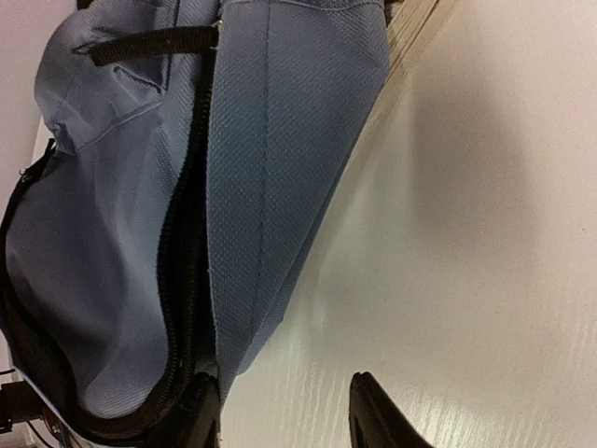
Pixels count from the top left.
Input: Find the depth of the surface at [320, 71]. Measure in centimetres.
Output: 8.6
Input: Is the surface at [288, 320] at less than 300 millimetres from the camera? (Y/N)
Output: Y
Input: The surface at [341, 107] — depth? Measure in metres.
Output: 0.091
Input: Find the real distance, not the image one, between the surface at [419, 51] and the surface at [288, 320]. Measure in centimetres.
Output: 14.3
